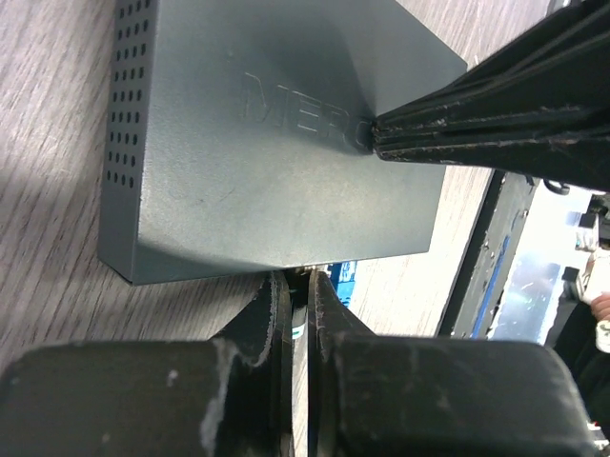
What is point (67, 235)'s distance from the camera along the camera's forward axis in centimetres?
9.7

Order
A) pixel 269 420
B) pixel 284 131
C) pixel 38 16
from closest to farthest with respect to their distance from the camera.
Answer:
pixel 269 420 < pixel 38 16 < pixel 284 131

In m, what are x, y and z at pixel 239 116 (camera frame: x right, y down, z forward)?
(-0.017, -0.030, 0.098)

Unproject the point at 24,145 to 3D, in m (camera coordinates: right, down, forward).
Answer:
(-0.066, -0.020, 0.086)

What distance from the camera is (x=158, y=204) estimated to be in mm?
88

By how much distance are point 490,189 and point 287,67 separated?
30.1cm

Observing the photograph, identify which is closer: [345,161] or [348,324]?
[348,324]

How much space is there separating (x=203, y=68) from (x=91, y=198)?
46 millimetres

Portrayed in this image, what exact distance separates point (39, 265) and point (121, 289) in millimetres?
23

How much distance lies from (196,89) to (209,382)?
75mm

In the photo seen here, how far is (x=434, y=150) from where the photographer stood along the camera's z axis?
12.3 centimetres

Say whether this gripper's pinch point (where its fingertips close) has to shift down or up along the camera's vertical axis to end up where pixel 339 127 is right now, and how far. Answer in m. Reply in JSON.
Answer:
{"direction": "up", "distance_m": 0.054}

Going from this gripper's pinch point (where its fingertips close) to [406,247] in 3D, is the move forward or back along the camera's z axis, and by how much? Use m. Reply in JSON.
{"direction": "forward", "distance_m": 0.034}

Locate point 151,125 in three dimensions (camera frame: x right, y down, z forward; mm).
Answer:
(-34, -23, 82)

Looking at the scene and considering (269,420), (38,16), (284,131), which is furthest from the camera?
(284,131)

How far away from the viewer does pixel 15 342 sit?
9.4 cm

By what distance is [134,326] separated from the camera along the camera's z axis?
0.381ft

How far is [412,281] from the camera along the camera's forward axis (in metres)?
0.26

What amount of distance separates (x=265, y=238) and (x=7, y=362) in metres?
0.07

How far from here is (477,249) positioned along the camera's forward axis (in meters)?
0.34

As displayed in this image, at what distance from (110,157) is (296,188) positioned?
54mm

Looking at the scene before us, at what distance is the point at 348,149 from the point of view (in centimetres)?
13.4

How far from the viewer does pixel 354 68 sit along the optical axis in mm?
127

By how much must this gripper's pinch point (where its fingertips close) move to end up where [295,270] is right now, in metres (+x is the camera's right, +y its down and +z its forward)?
(0.000, -0.004, -0.015)

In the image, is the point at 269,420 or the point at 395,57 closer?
the point at 269,420

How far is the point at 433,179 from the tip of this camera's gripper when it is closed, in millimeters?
89

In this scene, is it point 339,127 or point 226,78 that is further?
point 339,127
